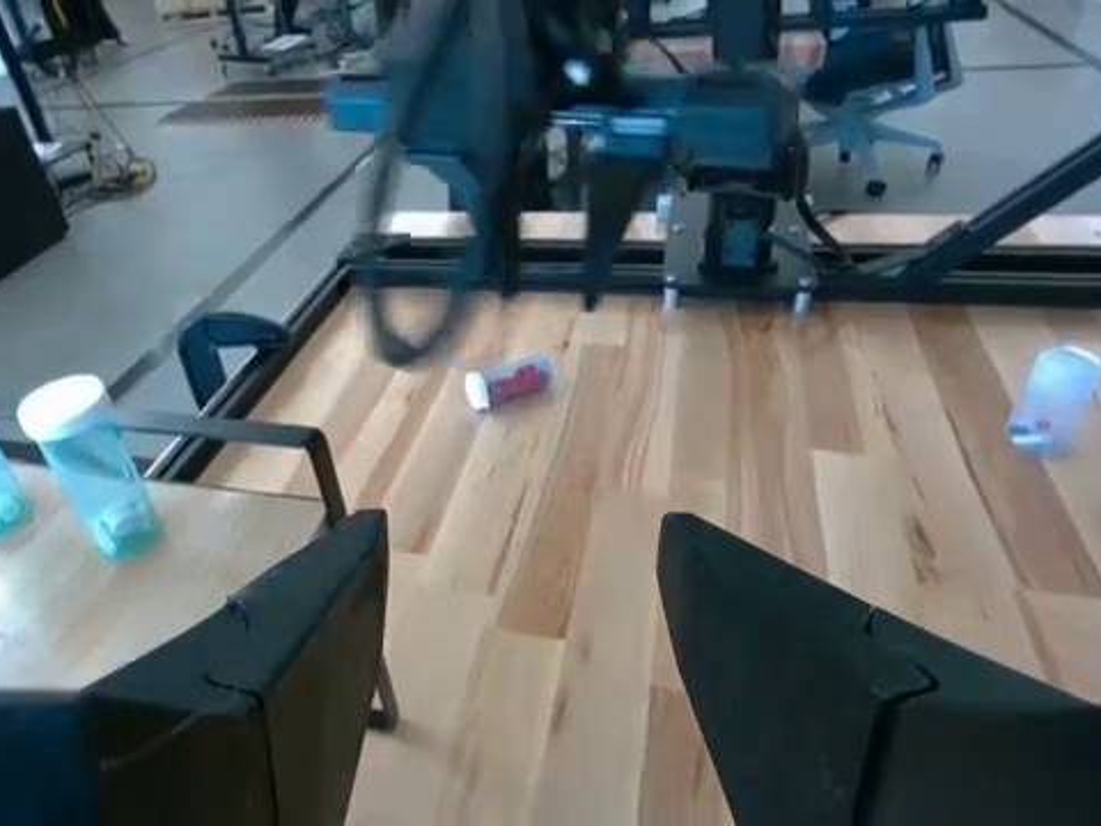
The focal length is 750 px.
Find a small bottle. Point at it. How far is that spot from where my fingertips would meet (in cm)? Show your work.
Where the fingertips would meet: at (539, 549), depth ~ 11.0 cm
Small bottle: at (65, 411), depth ~ 23.2 cm
Forward = object depth - fingertip depth = 23.2 - 11.0 = 12.2 cm
Right of the fingertips ~ -13.7 cm
Down from the fingertips ~ -2.1 cm
Straight-line distance = sqrt(forward**2 + right**2 + down**2) = sqrt(12.2**2 + (-13.7)**2 + (-2.1)**2) = 18.5 cm
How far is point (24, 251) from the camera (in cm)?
304.5
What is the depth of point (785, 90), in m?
0.280
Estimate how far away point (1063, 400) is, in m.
0.435
